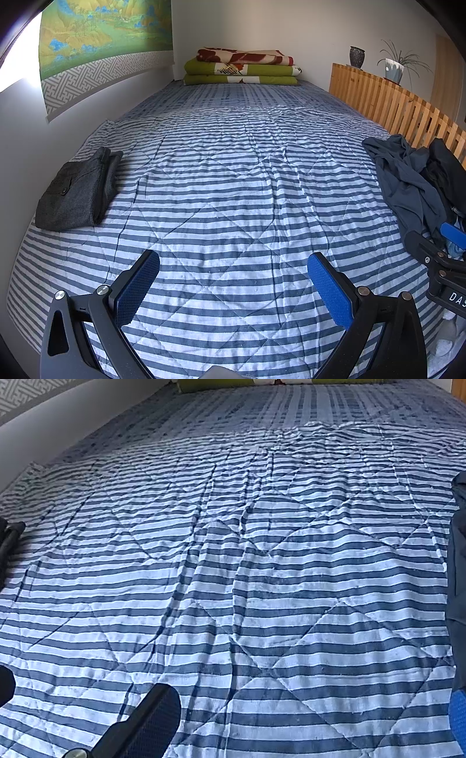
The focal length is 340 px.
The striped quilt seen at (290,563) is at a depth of 0.364 meters.
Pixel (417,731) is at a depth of 0.197 meters.
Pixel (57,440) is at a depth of 1.036 meters.
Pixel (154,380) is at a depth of 1.667 meters.
